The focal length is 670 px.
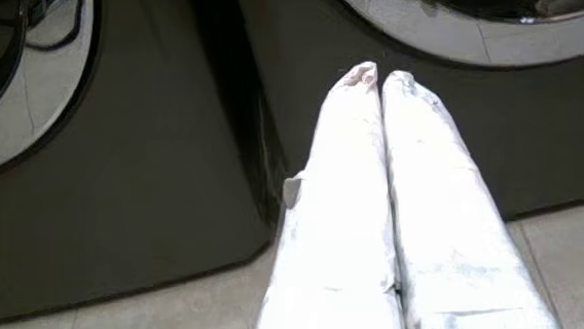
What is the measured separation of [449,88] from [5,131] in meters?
0.505

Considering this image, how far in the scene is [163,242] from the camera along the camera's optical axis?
94.8 centimetres

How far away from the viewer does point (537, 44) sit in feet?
2.425

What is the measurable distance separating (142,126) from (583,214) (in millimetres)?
619

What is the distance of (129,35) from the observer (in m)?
0.723

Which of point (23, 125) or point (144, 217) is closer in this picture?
point (23, 125)

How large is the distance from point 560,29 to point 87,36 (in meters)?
0.505

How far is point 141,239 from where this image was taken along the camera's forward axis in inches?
36.78

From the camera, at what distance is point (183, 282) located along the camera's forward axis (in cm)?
102.3

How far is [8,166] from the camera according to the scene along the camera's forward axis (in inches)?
31.58

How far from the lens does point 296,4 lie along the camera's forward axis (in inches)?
27.79

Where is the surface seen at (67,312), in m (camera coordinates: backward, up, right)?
(-1.025, -0.216, -0.336)

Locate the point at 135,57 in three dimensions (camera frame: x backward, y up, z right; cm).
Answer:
(-74.2, 11.9, -17.4)

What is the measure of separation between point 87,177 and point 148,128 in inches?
4.19

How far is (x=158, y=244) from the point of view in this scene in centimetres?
94.7

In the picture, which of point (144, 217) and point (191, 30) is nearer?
point (191, 30)

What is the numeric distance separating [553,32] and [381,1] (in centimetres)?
19.9

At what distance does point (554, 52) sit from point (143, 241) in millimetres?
579

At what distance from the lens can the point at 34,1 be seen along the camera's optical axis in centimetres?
66.9

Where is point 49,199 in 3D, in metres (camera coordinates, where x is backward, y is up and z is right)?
(-0.859, -0.042, -0.305)
